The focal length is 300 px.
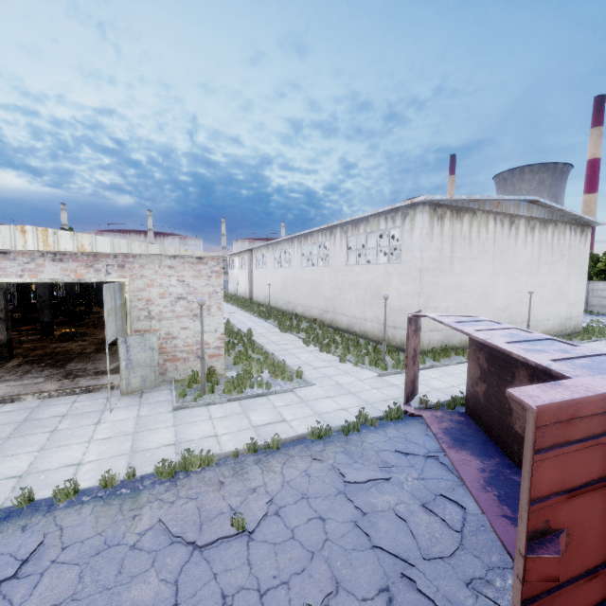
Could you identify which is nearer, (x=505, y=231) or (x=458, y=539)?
(x=458, y=539)

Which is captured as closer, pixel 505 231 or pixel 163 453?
pixel 163 453

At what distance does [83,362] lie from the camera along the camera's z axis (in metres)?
14.2

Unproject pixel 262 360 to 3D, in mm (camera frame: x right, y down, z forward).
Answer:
(-1864, 2653, 14031)

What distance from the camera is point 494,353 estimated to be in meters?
7.66

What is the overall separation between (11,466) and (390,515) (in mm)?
8148

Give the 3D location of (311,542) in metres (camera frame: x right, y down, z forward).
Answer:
(0.13, 3.86, 4.89)

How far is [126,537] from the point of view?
195 inches

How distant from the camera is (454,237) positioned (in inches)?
643

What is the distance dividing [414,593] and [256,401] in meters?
6.98

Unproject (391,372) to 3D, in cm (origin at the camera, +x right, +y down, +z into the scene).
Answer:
(381, 299, 1303)

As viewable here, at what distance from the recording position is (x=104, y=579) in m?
4.27

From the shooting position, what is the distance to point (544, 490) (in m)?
2.92

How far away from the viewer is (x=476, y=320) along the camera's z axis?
7.81 meters

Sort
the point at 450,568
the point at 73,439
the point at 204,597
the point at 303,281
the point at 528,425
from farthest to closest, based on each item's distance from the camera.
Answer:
the point at 303,281 → the point at 73,439 → the point at 450,568 → the point at 204,597 → the point at 528,425

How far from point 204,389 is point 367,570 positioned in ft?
25.4

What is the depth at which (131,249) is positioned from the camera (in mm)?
10992

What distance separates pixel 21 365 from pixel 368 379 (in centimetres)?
1552

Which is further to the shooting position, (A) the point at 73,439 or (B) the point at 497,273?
(B) the point at 497,273

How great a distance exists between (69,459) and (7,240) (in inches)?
288

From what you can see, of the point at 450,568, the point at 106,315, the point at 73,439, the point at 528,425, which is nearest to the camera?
the point at 528,425

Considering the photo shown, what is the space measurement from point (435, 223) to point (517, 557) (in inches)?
597

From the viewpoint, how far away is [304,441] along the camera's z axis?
7.82m
